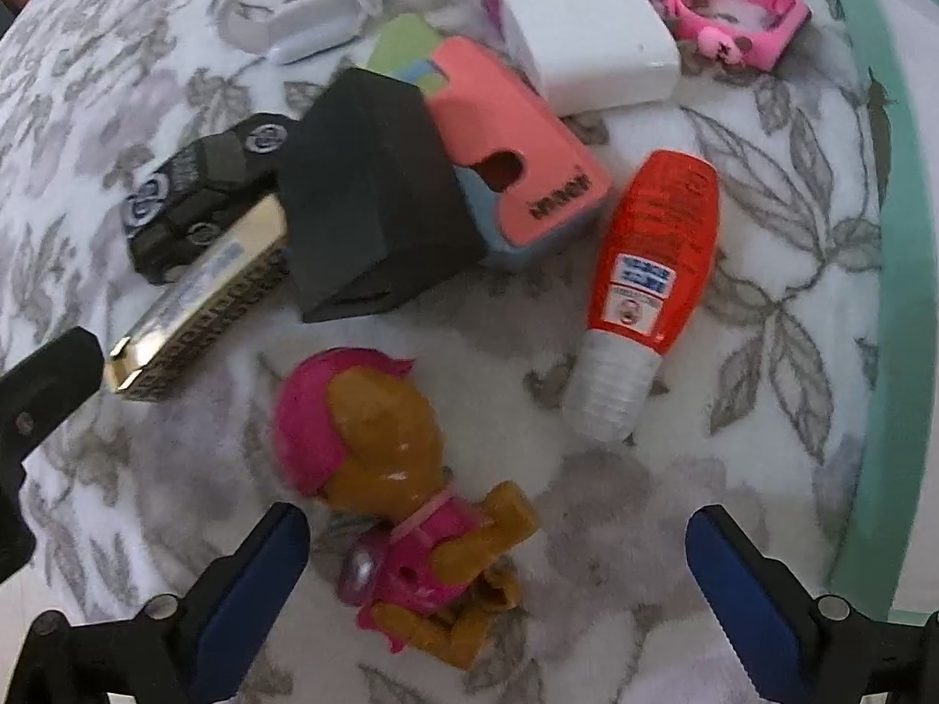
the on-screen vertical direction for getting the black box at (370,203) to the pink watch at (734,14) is up
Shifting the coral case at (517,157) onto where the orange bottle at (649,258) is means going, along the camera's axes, 1.2 inches right, 1.1 inches down and 0.2 inches back.
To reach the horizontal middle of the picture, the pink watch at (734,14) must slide left.
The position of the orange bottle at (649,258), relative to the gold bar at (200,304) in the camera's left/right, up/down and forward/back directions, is 4.6 inches right, 0.3 inches up and 0.4 inches back.
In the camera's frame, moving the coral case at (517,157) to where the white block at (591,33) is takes 0.8 inches right, 1.6 inches up and 0.2 inches back.
